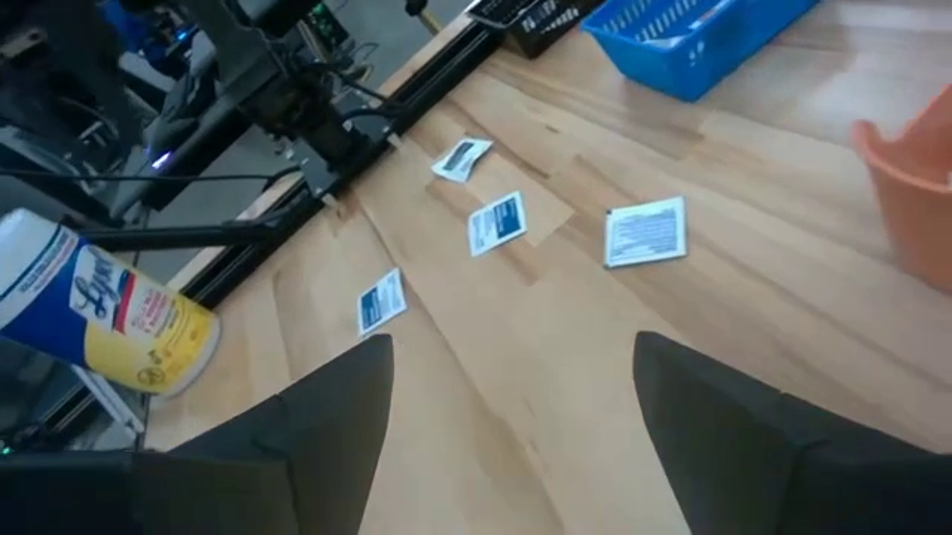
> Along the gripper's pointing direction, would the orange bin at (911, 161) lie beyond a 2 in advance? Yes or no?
yes
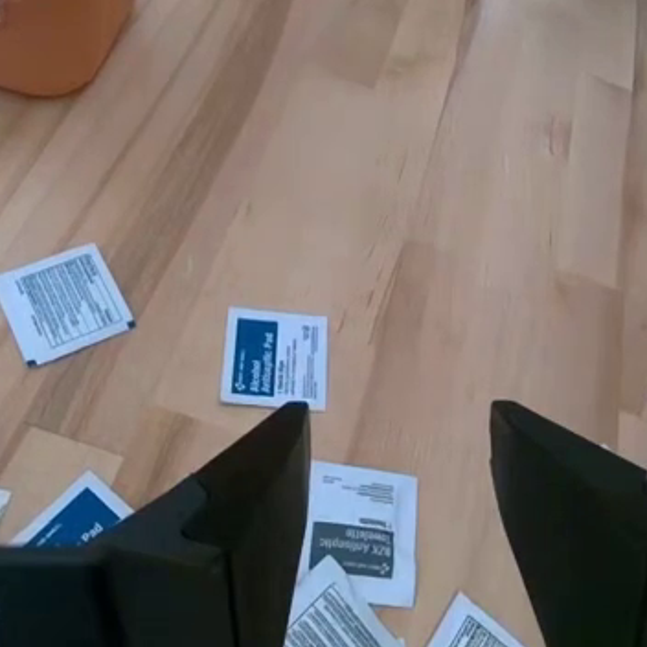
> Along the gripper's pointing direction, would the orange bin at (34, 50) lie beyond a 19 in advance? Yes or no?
no
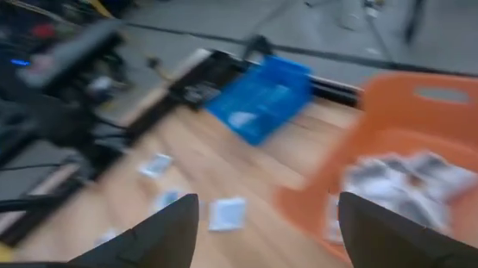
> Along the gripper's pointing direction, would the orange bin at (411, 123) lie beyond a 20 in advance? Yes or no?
no
